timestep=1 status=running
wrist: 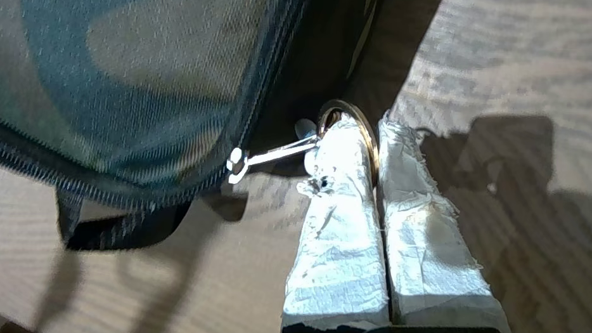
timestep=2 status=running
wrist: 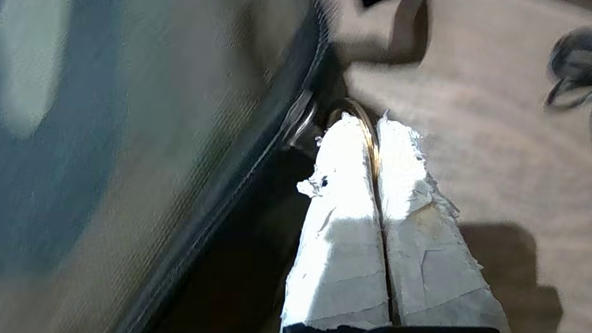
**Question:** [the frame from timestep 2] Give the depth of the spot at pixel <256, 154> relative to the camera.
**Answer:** 11.7 cm

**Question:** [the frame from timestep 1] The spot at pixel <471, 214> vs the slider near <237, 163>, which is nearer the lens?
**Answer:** the slider near <237, 163>

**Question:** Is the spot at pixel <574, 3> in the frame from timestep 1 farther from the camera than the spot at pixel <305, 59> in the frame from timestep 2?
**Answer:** yes

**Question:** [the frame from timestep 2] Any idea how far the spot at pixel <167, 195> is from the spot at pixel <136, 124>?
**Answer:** 2.3 cm

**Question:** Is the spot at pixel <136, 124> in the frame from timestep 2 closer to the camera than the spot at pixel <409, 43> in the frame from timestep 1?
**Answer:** yes

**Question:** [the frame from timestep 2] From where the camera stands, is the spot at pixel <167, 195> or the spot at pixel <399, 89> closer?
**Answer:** the spot at pixel <167, 195>

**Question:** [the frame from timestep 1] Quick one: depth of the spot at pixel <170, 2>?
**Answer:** 14.0 cm

